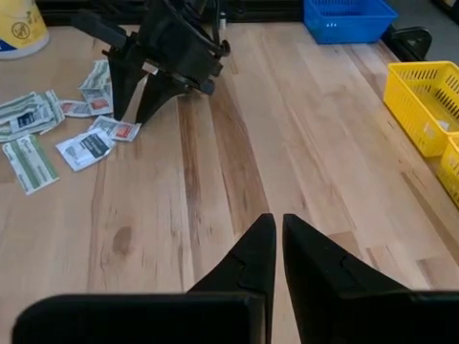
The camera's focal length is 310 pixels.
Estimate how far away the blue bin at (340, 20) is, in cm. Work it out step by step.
Actual size ≈ 15.9 cm
Edge pixels: (304, 21), (391, 21)
Size in the image = 391 − 304 = 87 px
Distance from the camera = focal length × actual size ÷ size in the image = 310 × 15.9 ÷ 87 = 56.7 cm
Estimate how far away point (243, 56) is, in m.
0.531
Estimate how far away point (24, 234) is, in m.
0.296
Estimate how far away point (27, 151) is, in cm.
35.7
